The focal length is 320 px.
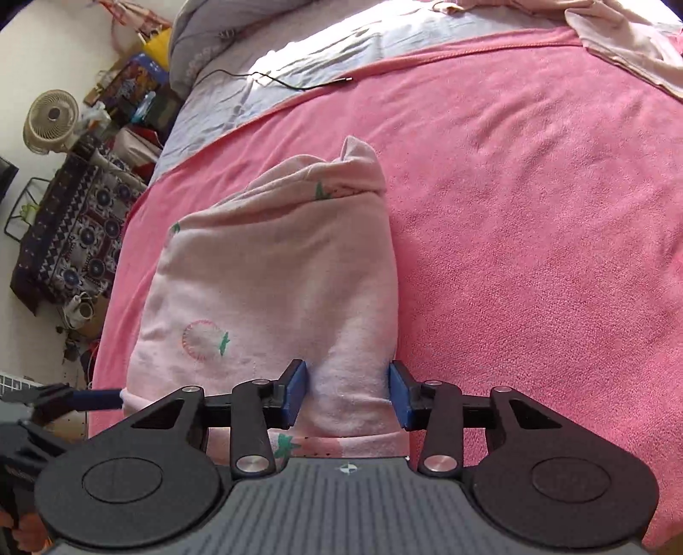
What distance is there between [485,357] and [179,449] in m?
0.15

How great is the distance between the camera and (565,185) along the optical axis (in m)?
0.17

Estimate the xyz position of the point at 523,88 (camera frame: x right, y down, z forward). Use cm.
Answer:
(16.2, -19.5, 21.8)

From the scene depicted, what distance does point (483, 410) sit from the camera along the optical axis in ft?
0.28

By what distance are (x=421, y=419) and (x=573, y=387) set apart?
0.11m

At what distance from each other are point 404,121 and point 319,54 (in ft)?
0.94

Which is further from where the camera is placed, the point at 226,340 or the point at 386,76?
the point at 386,76

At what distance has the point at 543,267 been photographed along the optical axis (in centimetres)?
16.5

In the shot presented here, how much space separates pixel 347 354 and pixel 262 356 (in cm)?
4.3

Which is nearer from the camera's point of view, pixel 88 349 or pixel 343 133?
pixel 343 133

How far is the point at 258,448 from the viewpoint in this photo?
62 mm

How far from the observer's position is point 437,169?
22.2 cm

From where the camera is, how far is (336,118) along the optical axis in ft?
0.98

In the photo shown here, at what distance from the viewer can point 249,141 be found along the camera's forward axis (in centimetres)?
35.0

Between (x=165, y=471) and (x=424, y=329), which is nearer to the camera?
(x=165, y=471)

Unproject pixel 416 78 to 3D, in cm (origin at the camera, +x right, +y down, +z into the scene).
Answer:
(7.1, -23.2, 27.7)

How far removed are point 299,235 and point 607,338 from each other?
0.18 metres

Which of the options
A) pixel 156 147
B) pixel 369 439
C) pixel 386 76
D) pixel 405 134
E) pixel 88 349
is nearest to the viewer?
pixel 369 439

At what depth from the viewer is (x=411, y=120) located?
253 mm

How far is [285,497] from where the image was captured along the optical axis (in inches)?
1.86

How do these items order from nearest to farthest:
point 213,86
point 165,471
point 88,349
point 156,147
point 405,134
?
point 165,471 → point 405,134 → point 213,86 → point 88,349 → point 156,147

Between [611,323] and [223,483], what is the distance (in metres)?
0.19

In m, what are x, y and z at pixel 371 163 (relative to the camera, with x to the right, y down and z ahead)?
(0.012, -0.072, 0.162)
